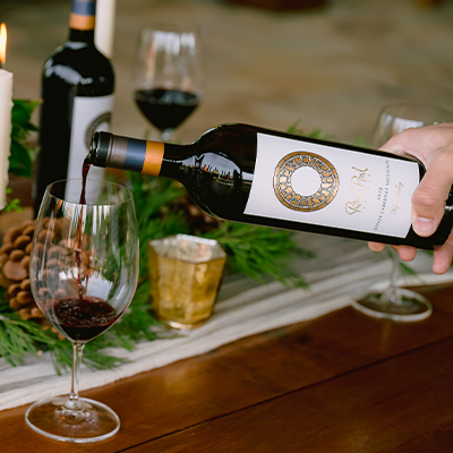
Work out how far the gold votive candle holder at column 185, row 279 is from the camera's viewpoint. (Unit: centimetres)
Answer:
110.6cm
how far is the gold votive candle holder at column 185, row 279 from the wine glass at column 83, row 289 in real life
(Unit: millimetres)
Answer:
188mm
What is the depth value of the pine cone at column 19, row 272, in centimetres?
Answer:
107.3cm
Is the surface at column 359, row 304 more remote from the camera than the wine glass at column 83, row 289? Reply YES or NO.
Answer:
YES
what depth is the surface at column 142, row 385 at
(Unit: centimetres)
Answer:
102.3cm
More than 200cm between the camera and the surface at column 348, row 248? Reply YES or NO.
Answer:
NO
